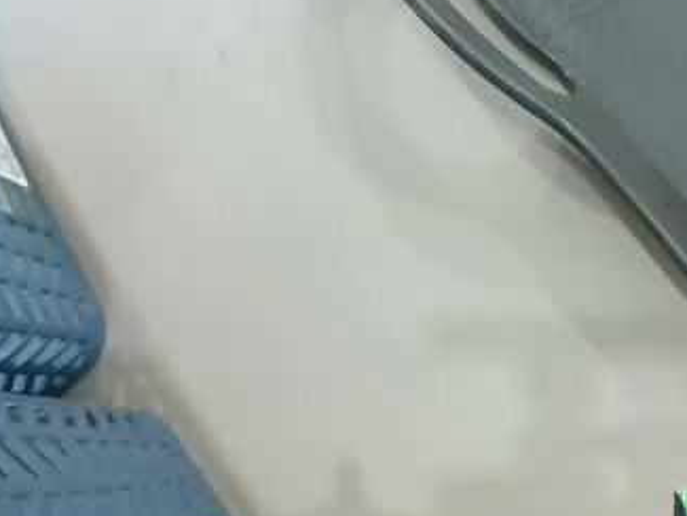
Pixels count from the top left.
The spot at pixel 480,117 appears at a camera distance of 25.6 cm.
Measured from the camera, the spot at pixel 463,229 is 25.1 cm away.
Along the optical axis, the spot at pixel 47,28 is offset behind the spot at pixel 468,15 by 6.2 cm.
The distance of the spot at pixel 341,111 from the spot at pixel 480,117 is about 5.0 cm.
